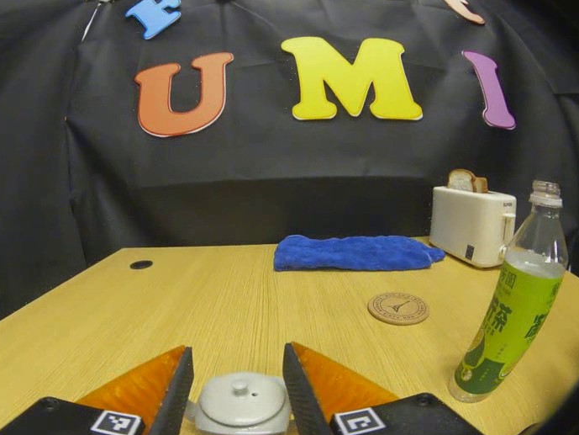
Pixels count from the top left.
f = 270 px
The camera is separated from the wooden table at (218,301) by 37.2 cm.
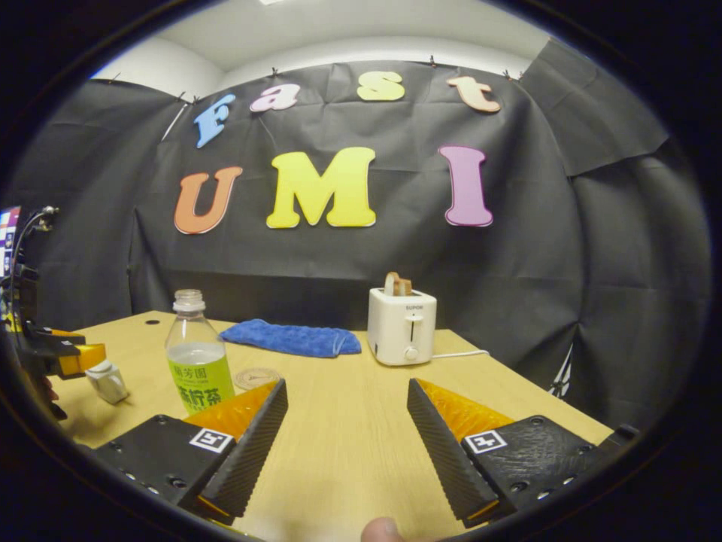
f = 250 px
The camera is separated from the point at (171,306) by 75.8 cm.
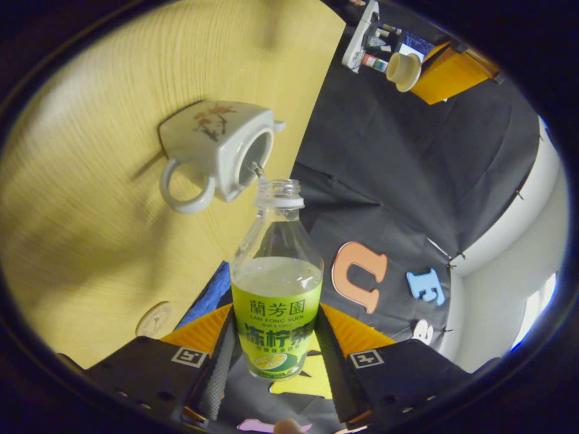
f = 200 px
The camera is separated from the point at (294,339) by 10.2 cm.
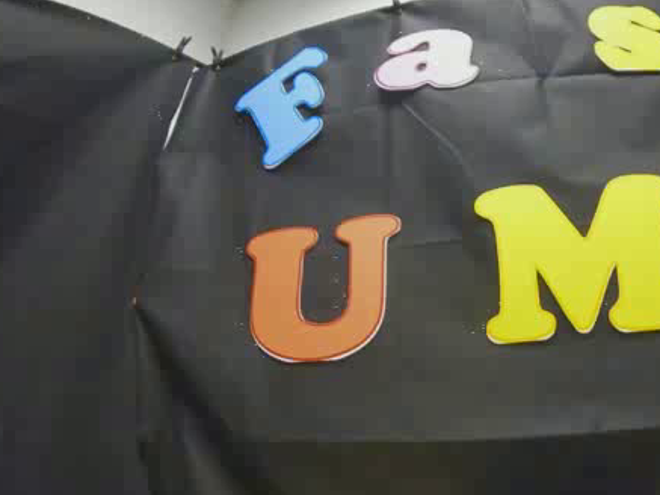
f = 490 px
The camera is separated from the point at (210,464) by 84.5 cm.
